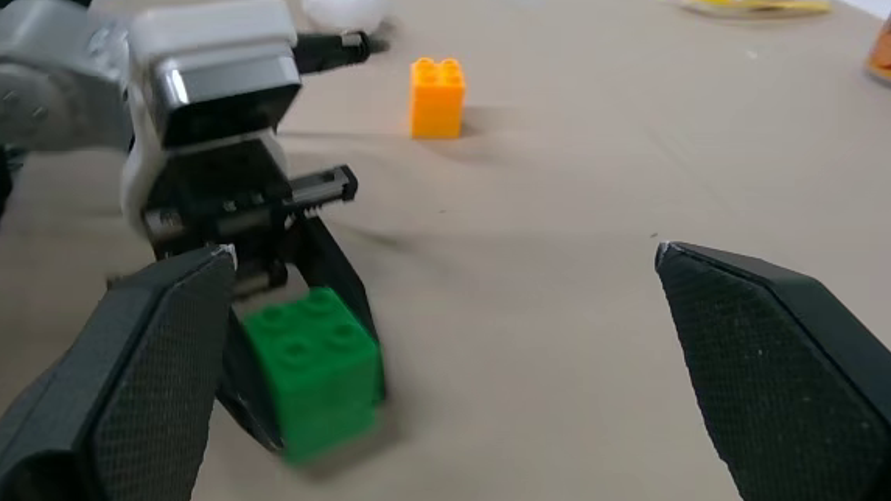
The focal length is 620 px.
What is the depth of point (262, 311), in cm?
20.6
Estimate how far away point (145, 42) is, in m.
0.178
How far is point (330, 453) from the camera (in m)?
0.207
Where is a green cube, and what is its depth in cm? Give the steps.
Position in the image: (319, 357)
Edges: (299, 301), (345, 440)
Size in pixels = √((345 - 299)² + (440 - 301)²) = 146 px
Actual size ≈ 5.0 cm
Depth = focal length × actual size / size in pixels = 620 × 5.0 / 146 = 21.2 cm
